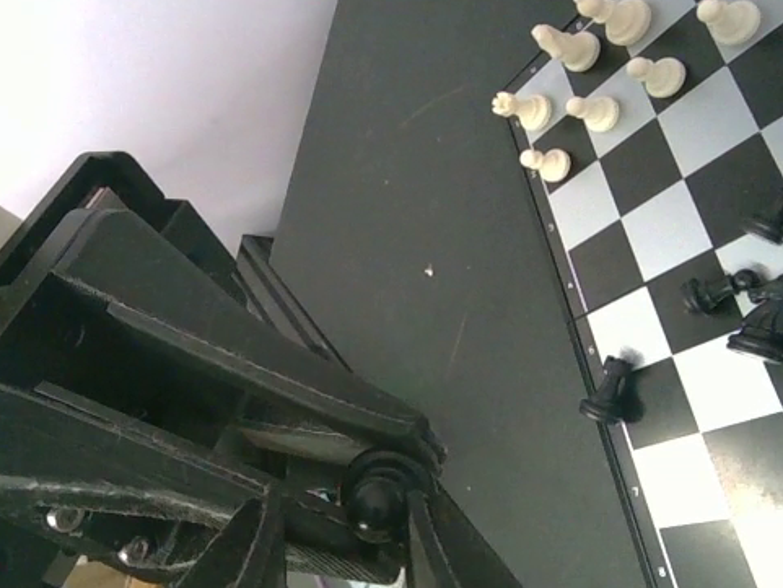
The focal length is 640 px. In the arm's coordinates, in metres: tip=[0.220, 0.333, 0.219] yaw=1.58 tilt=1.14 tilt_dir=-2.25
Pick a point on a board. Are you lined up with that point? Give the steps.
Board: pixel (733, 451)
Going straight down, the gripper lands at: (351, 524)
Error right in the image: about -0.049 m, after correcting for the viewing angle (in raw pixels, the point is right of the landing spot)
Error up in the image: about 0.000 m
Image right, in the arm's axes = (cos(yaw), sin(yaw)) = (cos(1.58), sin(1.58)) = (-0.009, 1.000)
Image up, in the arm's axes = (-sin(yaw), cos(yaw)) = (-1.000, -0.009)
Move = error right * image right + error up * image up = -0.049 * (-0.009, 1.000) + 0.000 * (-1.000, -0.009) = (0.000, -0.049) m
Goal = tip + move = (0.220, 0.333) + (0.000, -0.049) = (0.220, 0.284) m
Length of the move = sqrt(0.000^2 + (-0.049)^2) = 0.049 m
Lined up (within 0.02 m)? 0.049 >= 0.02, so no
